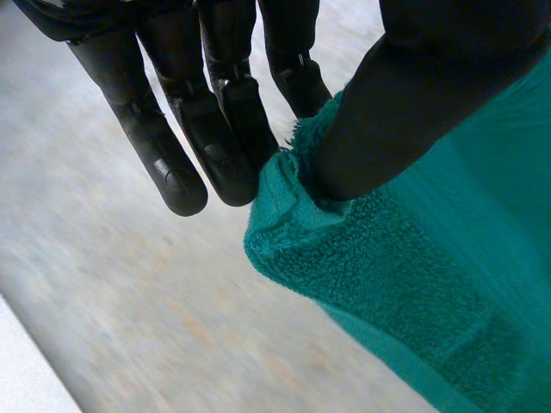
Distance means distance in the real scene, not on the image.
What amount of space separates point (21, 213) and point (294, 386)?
68.8 cm

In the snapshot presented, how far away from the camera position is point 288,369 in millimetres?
507

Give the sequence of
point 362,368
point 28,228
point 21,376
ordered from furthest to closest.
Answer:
point 28,228 → point 21,376 → point 362,368

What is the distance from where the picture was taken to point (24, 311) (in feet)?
2.141

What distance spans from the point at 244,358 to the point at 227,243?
0.626 ft

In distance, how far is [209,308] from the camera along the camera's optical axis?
56.9cm

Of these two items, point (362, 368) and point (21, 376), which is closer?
point (362, 368)

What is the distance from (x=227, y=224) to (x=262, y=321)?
182 millimetres

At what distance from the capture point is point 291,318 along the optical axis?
0.531m

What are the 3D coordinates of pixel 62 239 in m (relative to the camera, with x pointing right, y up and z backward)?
(-0.441, -0.062, -0.691)

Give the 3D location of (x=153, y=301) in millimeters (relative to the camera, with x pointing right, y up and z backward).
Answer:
(-217, -164, -597)

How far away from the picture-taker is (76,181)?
0.736 meters

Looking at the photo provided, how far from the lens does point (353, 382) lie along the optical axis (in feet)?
1.579

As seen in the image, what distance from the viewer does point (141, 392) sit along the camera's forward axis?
54.8 cm

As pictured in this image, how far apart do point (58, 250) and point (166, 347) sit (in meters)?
0.321

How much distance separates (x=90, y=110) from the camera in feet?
2.631

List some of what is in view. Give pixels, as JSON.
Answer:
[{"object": "green towel", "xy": [414, 285]}]

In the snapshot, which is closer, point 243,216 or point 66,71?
point 243,216
